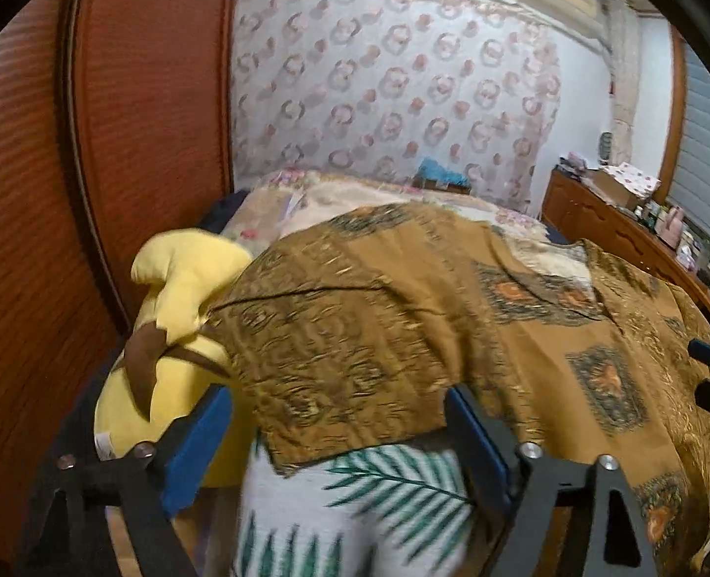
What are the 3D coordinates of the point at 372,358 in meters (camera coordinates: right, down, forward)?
(0.011, 0.044, 0.186)

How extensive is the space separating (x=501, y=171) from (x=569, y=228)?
1.982 feet

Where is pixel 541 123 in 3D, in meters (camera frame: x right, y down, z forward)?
(1.280, -1.145, 1.576)

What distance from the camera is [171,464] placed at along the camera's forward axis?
58 mm

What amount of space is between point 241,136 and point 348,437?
2.119 m

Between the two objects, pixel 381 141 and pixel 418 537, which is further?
pixel 381 141

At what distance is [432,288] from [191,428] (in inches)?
7.73

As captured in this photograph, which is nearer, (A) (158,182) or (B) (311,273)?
(B) (311,273)

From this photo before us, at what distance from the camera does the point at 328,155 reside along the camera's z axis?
1873 mm

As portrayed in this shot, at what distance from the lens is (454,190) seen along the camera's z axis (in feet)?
5.605

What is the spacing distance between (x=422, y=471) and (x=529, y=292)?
0.763ft

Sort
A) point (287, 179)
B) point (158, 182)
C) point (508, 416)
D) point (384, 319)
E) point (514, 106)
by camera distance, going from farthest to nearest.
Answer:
point (514, 106) > point (287, 179) > point (158, 182) > point (384, 319) > point (508, 416)

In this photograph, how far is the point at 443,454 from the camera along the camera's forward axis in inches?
6.09

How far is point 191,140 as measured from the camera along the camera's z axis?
76.8 cm

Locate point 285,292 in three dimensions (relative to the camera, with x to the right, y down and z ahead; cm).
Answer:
(-4.9, 0.3, 21.1)

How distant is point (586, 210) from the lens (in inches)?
57.28

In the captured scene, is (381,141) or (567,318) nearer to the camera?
(567,318)

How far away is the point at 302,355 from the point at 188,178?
2.852 ft

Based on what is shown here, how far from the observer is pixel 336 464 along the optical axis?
0.146m

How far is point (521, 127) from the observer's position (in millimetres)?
1622

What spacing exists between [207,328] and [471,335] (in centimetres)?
18.9

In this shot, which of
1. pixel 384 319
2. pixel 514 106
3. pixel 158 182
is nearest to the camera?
pixel 384 319

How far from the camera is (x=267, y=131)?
1.778 m
